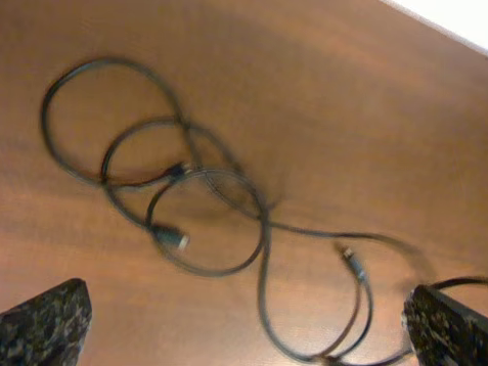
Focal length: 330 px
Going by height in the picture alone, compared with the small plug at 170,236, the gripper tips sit lower.
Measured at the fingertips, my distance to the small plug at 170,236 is 29.0 cm.
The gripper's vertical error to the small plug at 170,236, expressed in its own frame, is 14.4 cm down.
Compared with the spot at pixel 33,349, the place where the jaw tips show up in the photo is higher.
